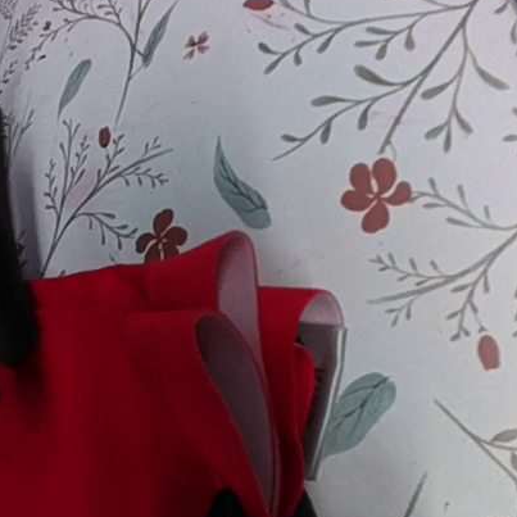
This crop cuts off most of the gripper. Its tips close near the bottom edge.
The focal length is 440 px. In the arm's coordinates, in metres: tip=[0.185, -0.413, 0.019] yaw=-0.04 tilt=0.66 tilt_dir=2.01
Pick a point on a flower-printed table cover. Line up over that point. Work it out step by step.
Flower-printed table cover: at (381, 128)
Spot straight below the gripper: (261, 505)
Offset right in the picture ~ 0.029 m
Offset up in the picture ~ 0.094 m
Picture right, in the arm's axes = (cos(yaw), sin(yaw)) = (cos(-0.04), sin(-0.04)) = (0.999, -0.040)
Picture up, in the arm's axes = (-sin(yaw), cos(yaw)) = (0.040, 0.999)
Move = offset right * picture right + offset up * picture up = 0.029 * (0.999, -0.040) + 0.094 * (0.040, 0.999) = (0.033, 0.093) m
Target = tip + move = (0.185, -0.413) + (0.033, 0.093) = (0.218, -0.320) m
Length of the move = sqrt(0.033**2 + 0.093**2) = 0.099 m
Lined up already (within 0.02 m)? 0.099 >= 0.02, so no
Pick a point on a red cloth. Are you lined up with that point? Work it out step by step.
Red cloth: at (99, 466)
Spot straight below the gripper: (261, 505)
Offset right in the picture ~ -0.052 m
Offset up in the picture ~ 0.001 m
Picture right, in the arm's axes = (cos(yaw), sin(yaw)) = (cos(-0.04), sin(-0.04)) = (0.999, -0.040)
Picture up, in the arm's axes = (-sin(yaw), cos(yaw)) = (0.040, 0.999)
Move = offset right * picture right + offset up * picture up = -0.052 * (0.999, -0.040) + 0.001 * (0.040, 0.999) = (-0.052, 0.003) m
Target = tip + move = (0.185, -0.413) + (-0.052, 0.003) = (0.133, -0.410) m
Length of the move = sqrt((-0.052)**2 + 0.003**2) = 0.052 m
Lined up (within 0.02 m)? 0.052 >= 0.02, so no
